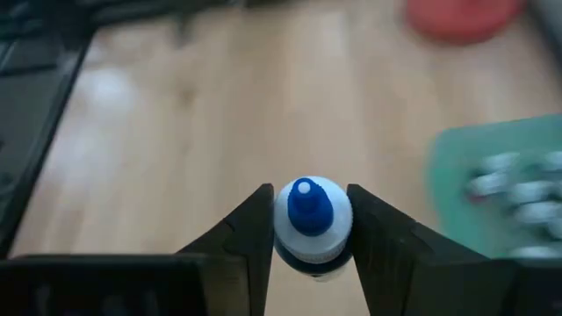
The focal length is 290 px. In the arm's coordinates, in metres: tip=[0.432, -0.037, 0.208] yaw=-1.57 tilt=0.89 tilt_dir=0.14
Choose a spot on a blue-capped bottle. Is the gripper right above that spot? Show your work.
Blue-capped bottle: pixel (313, 213)
Where the gripper would land: (307, 206)
Offset right in the picture ~ 0.004 m
Offset up in the picture ~ -0.012 m
Picture right, in the arm's axes = (cos(yaw), sin(yaw)) = (cos(-1.57), sin(-1.57)) = (0.001, -1.000)
Picture up, in the arm's axes = (-sin(yaw), cos(yaw)) = (1.000, 0.001)
Move = offset right * picture right + offset up * picture up = 0.004 * (0.001, -1.000) + (-0.012) * (1.000, 0.001) = (-0.012, -0.004) m
New position = tip + move = (0.432, -0.037) + (-0.012, -0.004) = (0.420, -0.041) m
Length of the move = sqrt((-0.012)**2 + (-0.004)**2) = 0.013 m
Lined up (within 0.02 m)? 0.013 < 0.02, so yes
